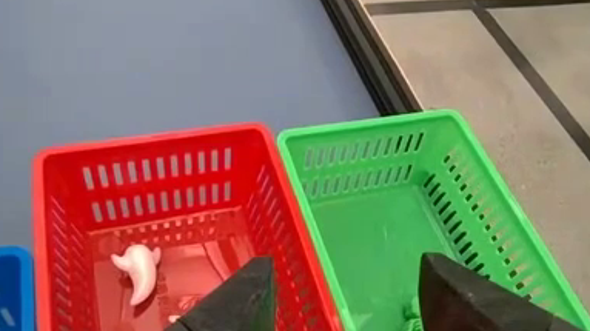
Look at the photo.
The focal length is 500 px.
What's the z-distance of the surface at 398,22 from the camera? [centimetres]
191.5 cm
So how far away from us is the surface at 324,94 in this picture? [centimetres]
37.0 cm
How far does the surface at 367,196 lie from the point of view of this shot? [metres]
0.314 m
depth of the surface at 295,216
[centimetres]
23.2 cm
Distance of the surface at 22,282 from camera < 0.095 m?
No
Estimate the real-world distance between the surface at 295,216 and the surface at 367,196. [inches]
3.7 in
